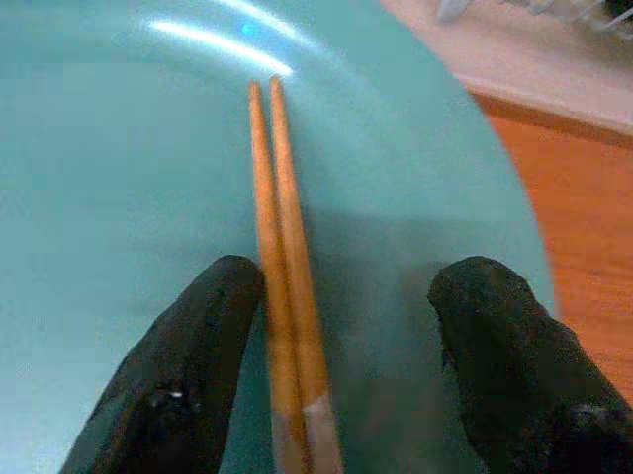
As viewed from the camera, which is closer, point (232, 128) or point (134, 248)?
point (134, 248)

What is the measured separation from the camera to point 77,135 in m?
0.115

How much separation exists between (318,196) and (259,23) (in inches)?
2.53

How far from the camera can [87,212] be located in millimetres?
107

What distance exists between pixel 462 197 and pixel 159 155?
0.300 feet

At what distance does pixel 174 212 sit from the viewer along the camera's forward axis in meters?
0.113

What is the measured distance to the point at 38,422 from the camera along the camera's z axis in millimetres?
87

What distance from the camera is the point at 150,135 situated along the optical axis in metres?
0.121

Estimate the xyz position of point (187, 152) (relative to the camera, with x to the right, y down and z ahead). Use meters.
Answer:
(-0.039, -0.025, 0.121)

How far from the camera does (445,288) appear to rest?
0.296 ft

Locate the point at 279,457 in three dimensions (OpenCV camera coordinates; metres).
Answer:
(-0.008, 0.047, 0.084)

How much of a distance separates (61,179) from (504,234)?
4.95 inches

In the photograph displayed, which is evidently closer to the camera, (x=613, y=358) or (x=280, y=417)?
(x=280, y=417)

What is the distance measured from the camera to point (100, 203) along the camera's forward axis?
4.29 inches

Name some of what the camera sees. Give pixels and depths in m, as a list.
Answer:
- chopsticks (281, 295): 0.101 m

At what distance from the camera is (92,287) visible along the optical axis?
100mm

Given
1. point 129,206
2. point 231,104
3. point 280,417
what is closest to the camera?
point 280,417
